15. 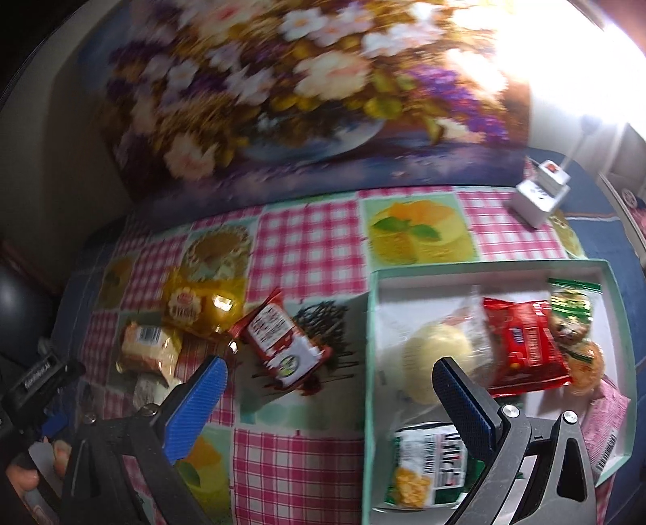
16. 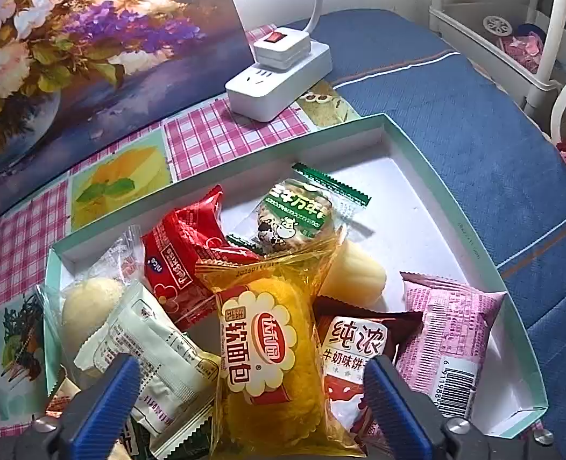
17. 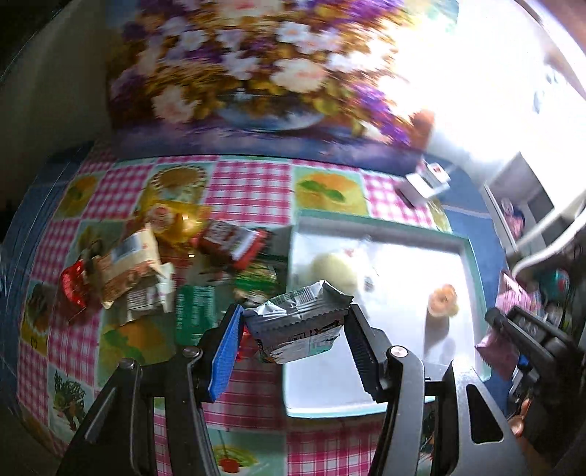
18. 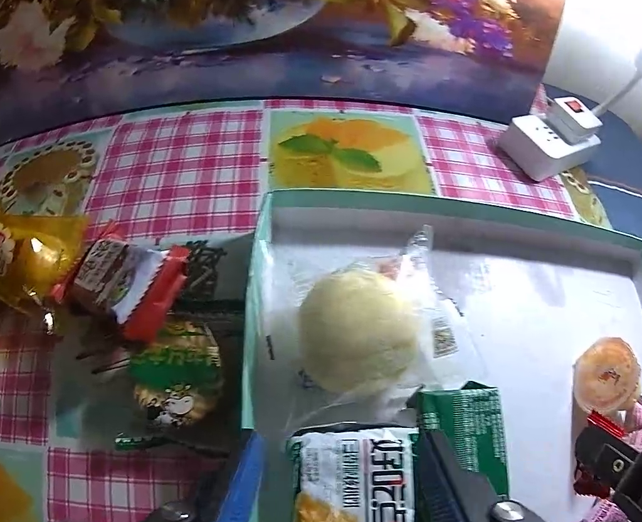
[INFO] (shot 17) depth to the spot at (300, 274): 24.1cm
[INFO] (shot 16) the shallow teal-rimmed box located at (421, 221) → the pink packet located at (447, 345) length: 10.1cm
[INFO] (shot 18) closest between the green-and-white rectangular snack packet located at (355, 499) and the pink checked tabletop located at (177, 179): the green-and-white rectangular snack packet
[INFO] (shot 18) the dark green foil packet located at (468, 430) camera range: 14.7cm
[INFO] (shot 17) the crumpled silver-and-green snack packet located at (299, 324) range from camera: 10.7cm
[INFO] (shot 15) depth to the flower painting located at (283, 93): 20.2cm
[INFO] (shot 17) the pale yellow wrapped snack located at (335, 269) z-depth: 22.5cm
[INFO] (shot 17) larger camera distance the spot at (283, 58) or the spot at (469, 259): the spot at (469, 259)
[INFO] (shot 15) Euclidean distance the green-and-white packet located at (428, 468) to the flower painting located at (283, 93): 34.9cm
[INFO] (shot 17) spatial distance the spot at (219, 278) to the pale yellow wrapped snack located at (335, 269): 13.1cm
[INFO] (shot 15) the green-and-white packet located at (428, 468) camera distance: 11.8cm
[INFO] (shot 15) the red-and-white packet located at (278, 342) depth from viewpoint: 18.8cm
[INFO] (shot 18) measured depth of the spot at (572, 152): 26.5cm
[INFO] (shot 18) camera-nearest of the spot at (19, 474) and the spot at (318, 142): the spot at (19, 474)
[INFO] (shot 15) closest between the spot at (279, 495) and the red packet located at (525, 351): the red packet located at (525, 351)
